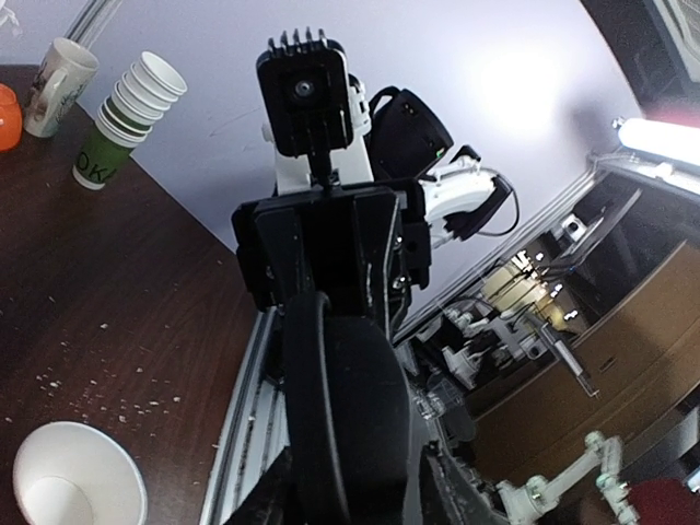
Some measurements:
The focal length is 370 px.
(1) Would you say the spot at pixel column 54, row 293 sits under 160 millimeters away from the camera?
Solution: No.
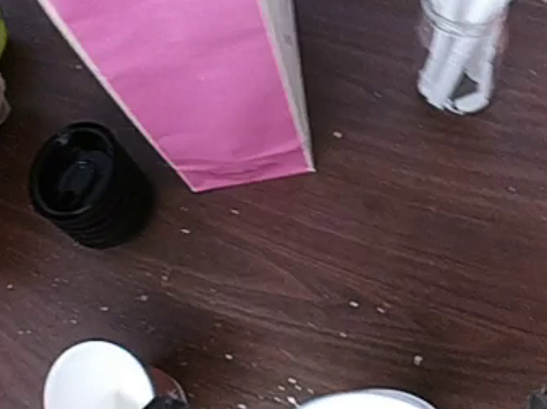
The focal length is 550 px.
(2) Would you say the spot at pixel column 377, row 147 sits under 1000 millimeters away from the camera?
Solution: Yes.
